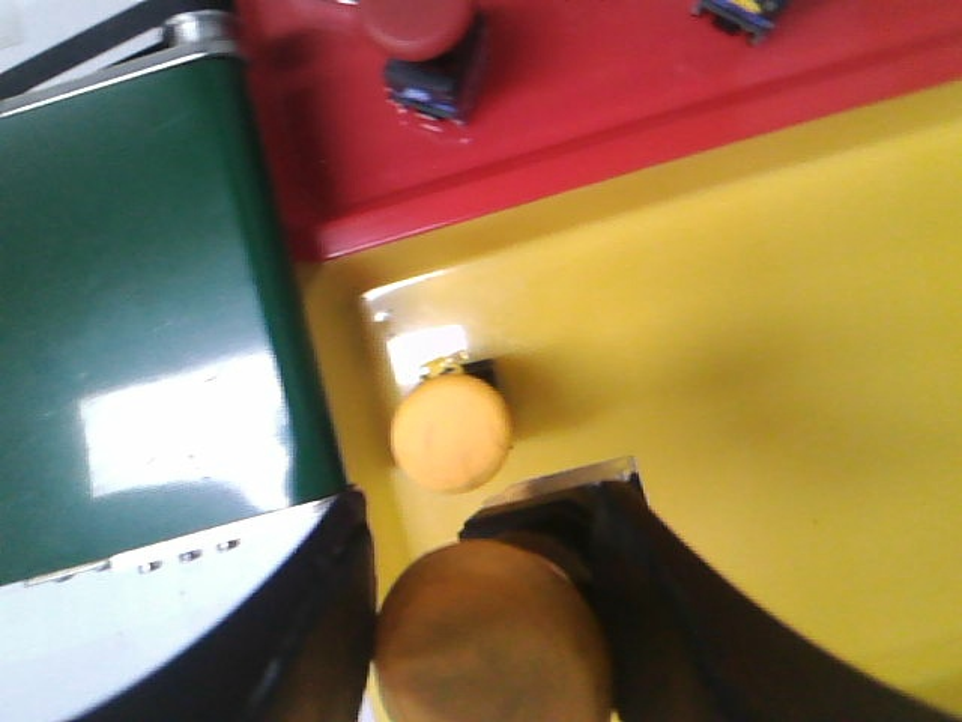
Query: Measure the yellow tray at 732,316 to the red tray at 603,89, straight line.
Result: 0.105 m.
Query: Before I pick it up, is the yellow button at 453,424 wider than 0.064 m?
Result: Nope.
